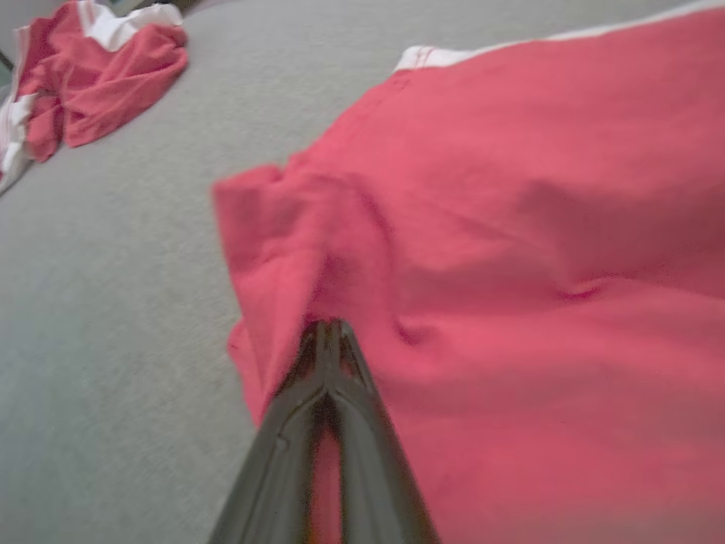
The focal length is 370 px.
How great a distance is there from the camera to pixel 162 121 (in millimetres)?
279

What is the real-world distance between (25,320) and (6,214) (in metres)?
0.168

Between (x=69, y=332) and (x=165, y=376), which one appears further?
(x=69, y=332)

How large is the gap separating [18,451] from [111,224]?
5.44 inches

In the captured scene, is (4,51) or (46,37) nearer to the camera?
(46,37)

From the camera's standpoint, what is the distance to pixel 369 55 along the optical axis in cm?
23.5

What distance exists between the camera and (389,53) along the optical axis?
231mm

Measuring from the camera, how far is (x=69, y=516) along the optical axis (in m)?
0.133

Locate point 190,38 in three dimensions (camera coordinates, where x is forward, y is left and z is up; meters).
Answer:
(0.374, 0.174, 0.236)

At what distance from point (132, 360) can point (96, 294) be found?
2.47 inches

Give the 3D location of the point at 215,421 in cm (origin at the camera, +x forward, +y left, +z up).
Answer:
(13.0, 5.5, -5.6)

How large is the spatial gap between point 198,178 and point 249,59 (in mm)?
133

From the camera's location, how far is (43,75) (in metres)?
0.320

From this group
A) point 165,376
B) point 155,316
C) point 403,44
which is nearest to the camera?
point 165,376

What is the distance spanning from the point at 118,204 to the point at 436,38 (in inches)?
8.69

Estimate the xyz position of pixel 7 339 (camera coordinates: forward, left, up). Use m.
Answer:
(0.211, 0.229, -0.043)

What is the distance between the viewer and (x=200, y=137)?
0.243m

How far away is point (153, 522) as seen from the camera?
0.119 m

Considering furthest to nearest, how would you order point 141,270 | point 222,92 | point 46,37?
1. point 46,37
2. point 222,92
3. point 141,270

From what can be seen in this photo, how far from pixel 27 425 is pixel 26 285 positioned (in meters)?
0.111

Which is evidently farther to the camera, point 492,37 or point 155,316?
point 492,37

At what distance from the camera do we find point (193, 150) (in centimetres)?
23.7

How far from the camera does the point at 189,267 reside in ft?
0.581
